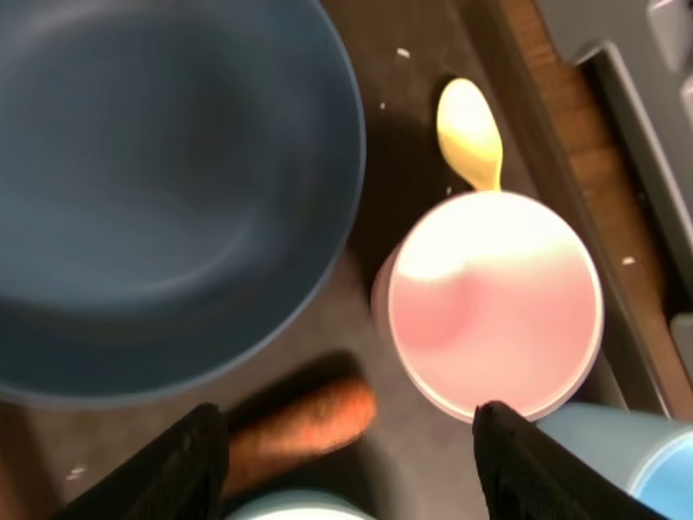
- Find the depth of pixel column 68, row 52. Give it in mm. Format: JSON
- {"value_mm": 218}
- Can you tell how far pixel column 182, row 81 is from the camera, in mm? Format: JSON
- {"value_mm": 227}
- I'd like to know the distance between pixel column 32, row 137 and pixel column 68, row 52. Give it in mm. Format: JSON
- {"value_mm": 44}
